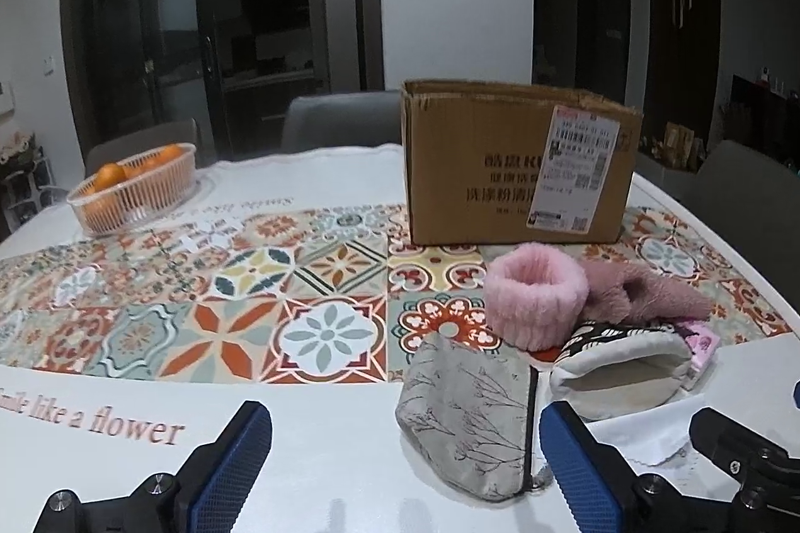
If you pull the fluffy pink scrunchie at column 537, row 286 toward the centre of the photo, on which side of it are you, right or left? Format: JSON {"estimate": "left"}
To tow the fluffy pink scrunchie toward the nearer side edge of the picture, do you pull it right? Format: JSON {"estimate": "yes"}
If this picture were rotated 90 degrees clockwise, which of the grey fabric pouch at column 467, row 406 or the fluffy pink scrunchie would be further left? Format: JSON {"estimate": "the grey fabric pouch"}
